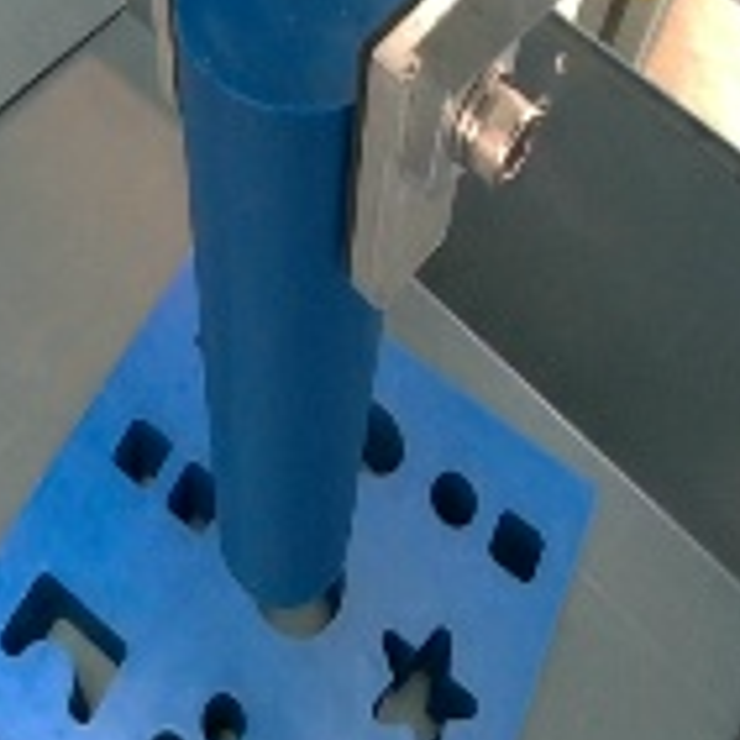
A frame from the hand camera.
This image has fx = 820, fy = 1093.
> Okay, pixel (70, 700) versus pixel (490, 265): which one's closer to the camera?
pixel (70, 700)
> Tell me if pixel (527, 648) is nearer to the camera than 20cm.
No
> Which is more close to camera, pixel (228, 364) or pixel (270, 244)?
pixel (270, 244)
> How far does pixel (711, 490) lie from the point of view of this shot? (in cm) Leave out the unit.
46.0
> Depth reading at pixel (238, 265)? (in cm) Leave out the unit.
13.9
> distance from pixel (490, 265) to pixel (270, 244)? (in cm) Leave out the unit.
36.2
